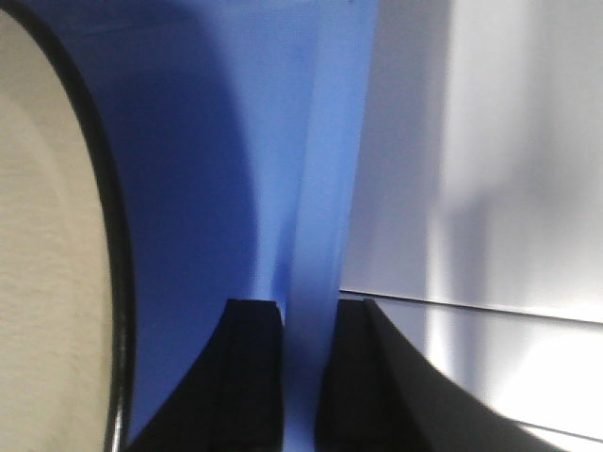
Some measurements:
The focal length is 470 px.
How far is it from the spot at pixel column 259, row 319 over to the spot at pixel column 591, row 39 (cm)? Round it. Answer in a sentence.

The spot at pixel column 591, row 39 lies at a distance from the spot at pixel column 259, row 319 of about 15 cm.

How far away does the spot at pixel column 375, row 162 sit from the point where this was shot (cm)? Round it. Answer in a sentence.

The distance from the camera to the spot at pixel column 375, row 162 is 20 cm.

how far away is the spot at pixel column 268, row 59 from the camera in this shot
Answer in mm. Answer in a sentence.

From the viewpoint of this photo, the spot at pixel column 268, row 59 is 166 mm away.

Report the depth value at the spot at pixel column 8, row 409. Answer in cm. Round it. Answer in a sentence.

The estimated depth of the spot at pixel column 8, row 409 from the camera is 15 cm.

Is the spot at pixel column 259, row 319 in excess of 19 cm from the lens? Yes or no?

No

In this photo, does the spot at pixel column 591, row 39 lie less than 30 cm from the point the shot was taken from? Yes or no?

Yes

